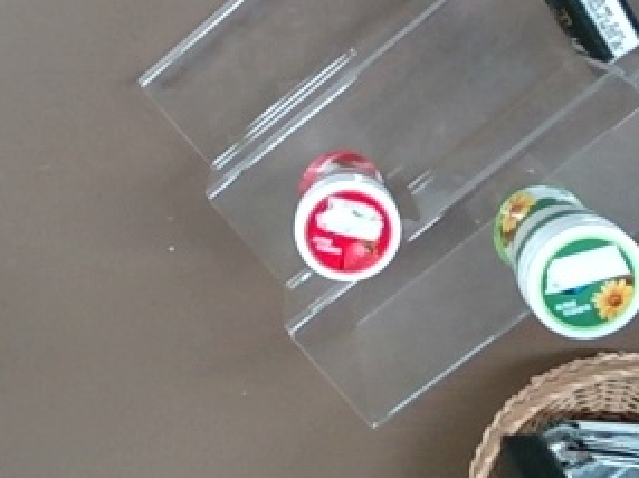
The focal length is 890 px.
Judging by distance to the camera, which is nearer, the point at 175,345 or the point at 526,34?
the point at 526,34

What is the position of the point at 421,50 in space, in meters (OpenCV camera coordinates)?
(0.066, -0.123, 0.569)

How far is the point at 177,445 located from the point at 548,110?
0.35 meters

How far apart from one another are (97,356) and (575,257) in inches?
14.86

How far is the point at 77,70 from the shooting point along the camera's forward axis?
57.3cm

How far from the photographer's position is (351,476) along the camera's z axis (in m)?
0.67

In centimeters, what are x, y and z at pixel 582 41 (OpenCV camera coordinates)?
(14.1, -10.6, 46.8)

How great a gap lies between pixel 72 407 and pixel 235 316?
13.5 cm

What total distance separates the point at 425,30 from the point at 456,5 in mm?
26

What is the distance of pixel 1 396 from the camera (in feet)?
2.11

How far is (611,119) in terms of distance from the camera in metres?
0.49

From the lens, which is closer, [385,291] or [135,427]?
[385,291]

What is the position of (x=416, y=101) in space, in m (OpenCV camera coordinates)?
(0.064, -0.091, 0.584)

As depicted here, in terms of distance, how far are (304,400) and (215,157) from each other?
0.617 ft

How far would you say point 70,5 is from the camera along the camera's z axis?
55.9 cm

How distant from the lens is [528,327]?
2.089 ft

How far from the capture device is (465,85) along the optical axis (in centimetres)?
58.3

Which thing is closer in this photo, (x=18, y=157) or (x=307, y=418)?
(x=18, y=157)

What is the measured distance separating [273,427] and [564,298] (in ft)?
1.06

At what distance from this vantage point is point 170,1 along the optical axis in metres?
0.56

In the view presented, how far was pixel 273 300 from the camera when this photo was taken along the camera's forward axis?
62.5 cm
